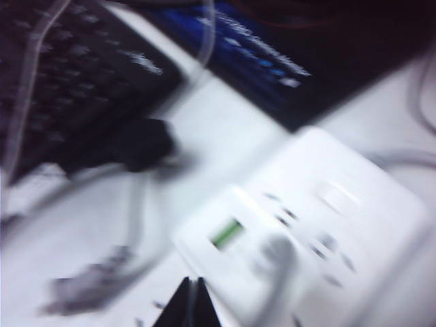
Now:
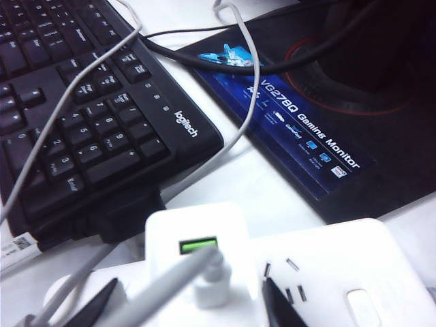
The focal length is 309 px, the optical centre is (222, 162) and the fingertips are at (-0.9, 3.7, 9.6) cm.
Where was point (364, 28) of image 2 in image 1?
out of view
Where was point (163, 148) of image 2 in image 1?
[134, 90]
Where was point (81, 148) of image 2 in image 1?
[56, 104]
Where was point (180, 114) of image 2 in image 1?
[143, 56]
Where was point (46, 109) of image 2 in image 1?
[13, 75]
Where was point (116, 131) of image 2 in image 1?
[85, 82]
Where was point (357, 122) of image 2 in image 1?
[304, 34]
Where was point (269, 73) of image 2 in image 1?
[219, 1]
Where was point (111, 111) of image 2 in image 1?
[76, 65]
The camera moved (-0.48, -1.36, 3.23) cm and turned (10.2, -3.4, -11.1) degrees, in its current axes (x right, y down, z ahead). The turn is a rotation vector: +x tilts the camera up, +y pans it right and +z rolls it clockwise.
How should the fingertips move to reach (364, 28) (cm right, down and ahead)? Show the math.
Match in image 1: out of view, so can't triangulate
Depth by eye ≈ 24.2 cm
Right of the camera = (x - centre x) × depth / focal length = (364 - 222) × 24.2 / 309 = 11.1 cm
Down from the camera = (y - centre y) × depth / focal length = (28 - 162) × 24.2 / 309 = -10.5 cm
Offset = (right, down, depth) - fingertips = (11.1, -10.5, 24.2) - (-0.9, 3.7, 9.6) = (12.0, -14.2, 14.6) cm
Between the fingers? no
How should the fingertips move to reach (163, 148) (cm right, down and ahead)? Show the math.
Match in image 1: (134, 90)
Lens distortion: small
Without the rotation = (134, 90) rotated by (-10.2, 3.4, 11.1) degrees = (165, 133)
Shift in y = 133 - 148 = -15 px
Pixels from centre = 133 - 162 = -29 px
Depth = (focal length × move down - pixels from centre × move ahead) / shift = (309 × (-1.36) - (-29) × 3.23) / (-15) = (-420.24 - (-93.67)) / (-15) = -326.57 / (-15) = 21.8 cm
Right of the camera = (x - centre x) × depth / focal length = (163 - 222) × 21.8 / 309 = -4.2 cm
Down from the camera = (y - centre y) × depth / focal length = (148 - 162) × 21.8 / 309 = -1.0 cm
Offset = (right, down, depth) - fingertips = (-4.2, -1.0, 21.8) - (-0.9, 3.7, 9.6) = (-3.3, -4.7, 12.2) cm
Between the fingers? no
